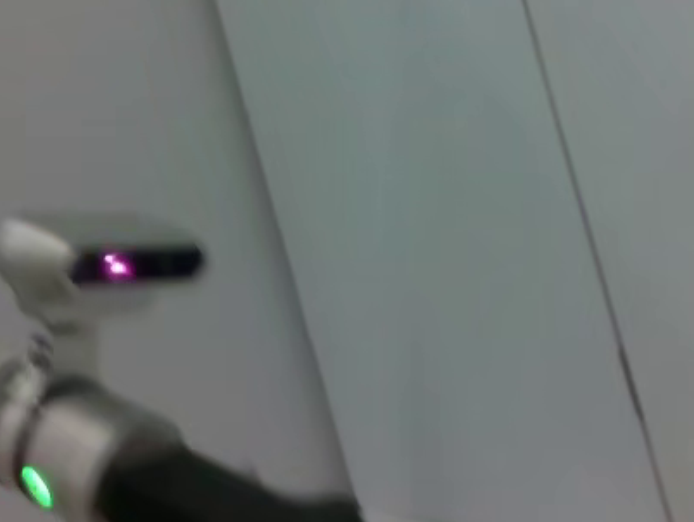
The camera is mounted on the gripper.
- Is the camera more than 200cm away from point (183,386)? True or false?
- false
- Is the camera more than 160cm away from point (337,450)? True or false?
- false
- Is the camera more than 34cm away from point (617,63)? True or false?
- true
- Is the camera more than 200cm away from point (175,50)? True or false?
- false
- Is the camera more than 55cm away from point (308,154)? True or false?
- true
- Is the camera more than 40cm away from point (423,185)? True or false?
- true
